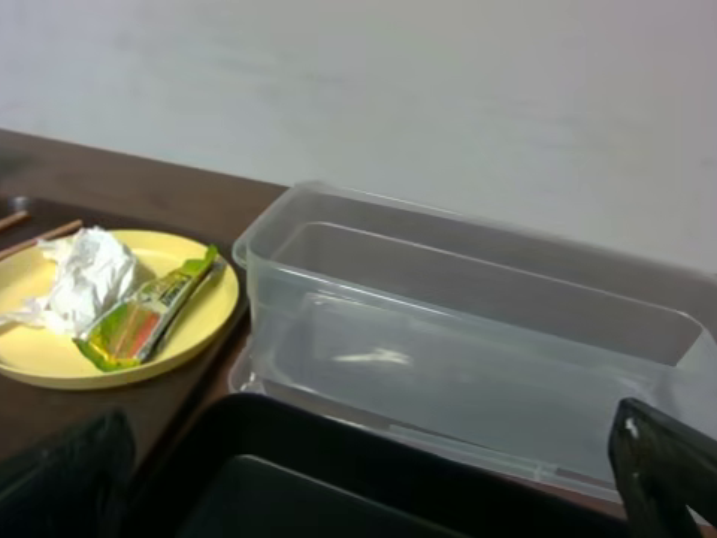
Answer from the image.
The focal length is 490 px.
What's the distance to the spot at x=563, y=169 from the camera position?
about 55.2 centimeters
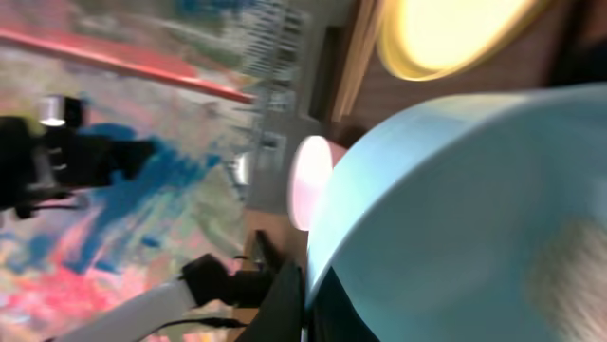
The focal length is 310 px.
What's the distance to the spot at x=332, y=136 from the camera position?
about 45.3 centimeters
